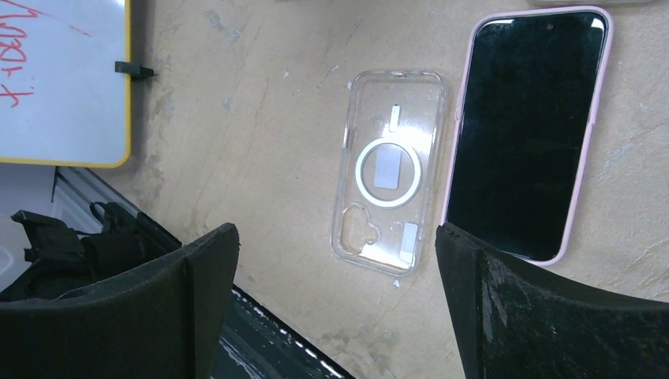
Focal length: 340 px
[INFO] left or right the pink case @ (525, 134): right
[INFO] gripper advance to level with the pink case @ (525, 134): 3.1 inches
